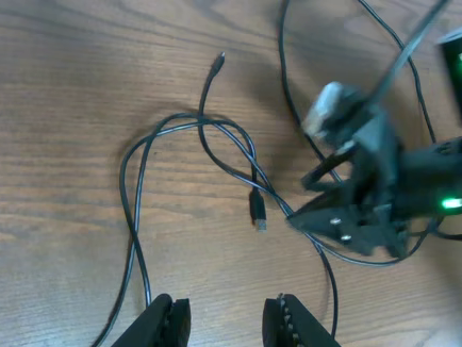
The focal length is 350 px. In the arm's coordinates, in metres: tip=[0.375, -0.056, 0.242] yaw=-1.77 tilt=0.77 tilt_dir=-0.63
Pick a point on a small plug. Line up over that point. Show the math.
Small plug: pixel (257, 201)
Going straight down, the gripper lands at: (123, 282)
Offset right in the picture ~ 0.136 m
Offset up in the picture ~ 0.087 m
Picture right, in the arm's axes = (cos(yaw), sin(yaw)) = (cos(-1.77), sin(-1.77)) = (-0.198, -0.980)
Picture up, in the arm's axes = (-sin(yaw), cos(yaw)) = (0.980, -0.198)
Move = offset right * picture right + offset up * picture up = 0.136 * (-0.198, -0.980) + 0.087 * (0.980, -0.198) = (0.058, -0.151) m
New position = tip + move = (0.375, -0.056) + (0.058, -0.151) = (0.433, -0.207) m
Distance to move = sqrt(0.058**2 + (-0.151)**2) = 0.162 m
Lined up to begin with (within 0.02 m)? 0.162 >= 0.02, so no
